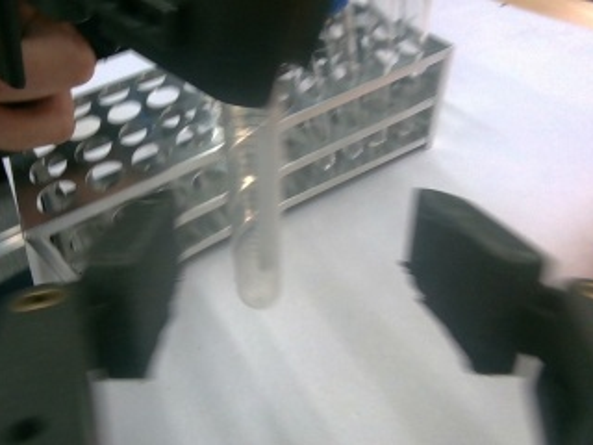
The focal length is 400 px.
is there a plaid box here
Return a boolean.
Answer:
False
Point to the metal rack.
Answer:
(x=206, y=162)
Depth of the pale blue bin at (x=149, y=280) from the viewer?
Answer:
No pale blue bin visible.
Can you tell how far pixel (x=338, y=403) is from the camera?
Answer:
0.181 meters.
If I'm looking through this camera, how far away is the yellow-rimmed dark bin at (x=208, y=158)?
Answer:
Yellow-rimmed dark bin not found.
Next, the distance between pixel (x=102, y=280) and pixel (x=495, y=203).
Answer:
0.242 meters.
